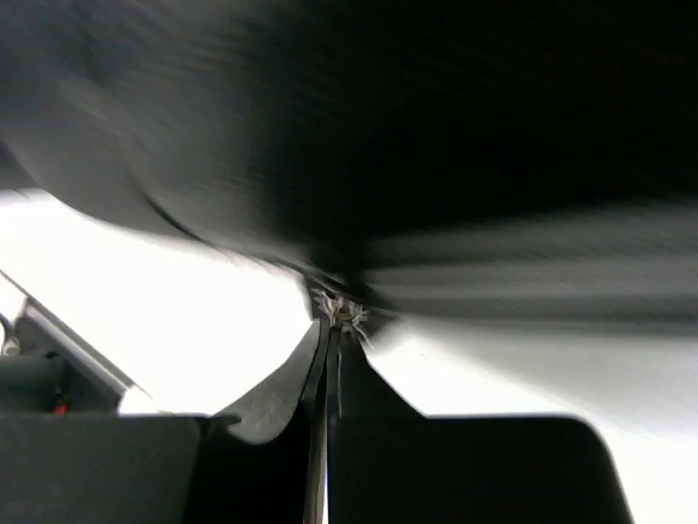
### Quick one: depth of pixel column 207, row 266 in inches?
13.7 inches

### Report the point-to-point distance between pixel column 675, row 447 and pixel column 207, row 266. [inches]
11.6 inches

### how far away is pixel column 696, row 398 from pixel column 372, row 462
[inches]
8.0 inches

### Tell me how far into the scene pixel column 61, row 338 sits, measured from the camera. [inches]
17.6 inches

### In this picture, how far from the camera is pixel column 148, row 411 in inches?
14.3 inches

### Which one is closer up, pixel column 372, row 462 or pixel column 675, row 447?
Pixel column 372, row 462

